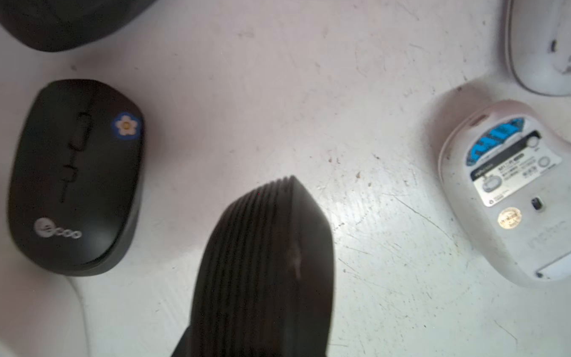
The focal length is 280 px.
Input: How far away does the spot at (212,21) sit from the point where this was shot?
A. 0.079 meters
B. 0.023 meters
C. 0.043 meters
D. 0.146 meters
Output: D.
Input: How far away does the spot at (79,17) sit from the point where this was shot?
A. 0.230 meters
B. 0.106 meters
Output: B.
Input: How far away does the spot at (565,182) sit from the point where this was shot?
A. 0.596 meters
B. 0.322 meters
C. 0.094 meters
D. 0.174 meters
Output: D.
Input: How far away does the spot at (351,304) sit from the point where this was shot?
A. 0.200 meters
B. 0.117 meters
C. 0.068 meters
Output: A.
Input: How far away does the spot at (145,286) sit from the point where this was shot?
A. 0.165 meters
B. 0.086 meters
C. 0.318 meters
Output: A.
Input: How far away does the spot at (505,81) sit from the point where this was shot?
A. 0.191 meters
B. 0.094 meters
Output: A.
